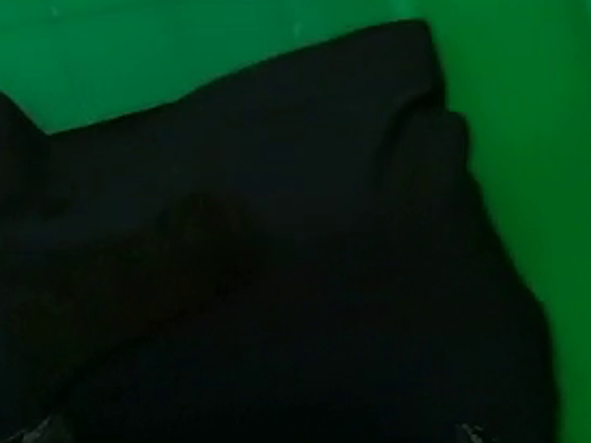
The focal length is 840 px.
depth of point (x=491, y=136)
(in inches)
8.0in
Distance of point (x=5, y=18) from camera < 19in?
yes
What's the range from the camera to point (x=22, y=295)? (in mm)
158mm
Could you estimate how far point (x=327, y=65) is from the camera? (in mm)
195mm
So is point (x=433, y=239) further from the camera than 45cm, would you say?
no
